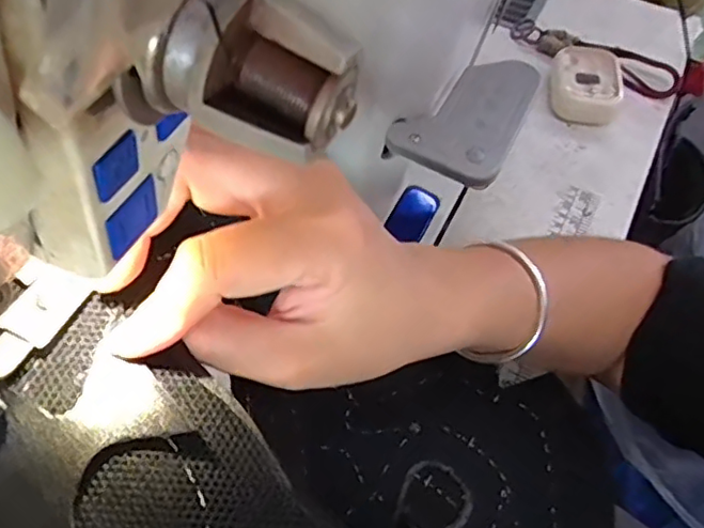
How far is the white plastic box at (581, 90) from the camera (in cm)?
54.1
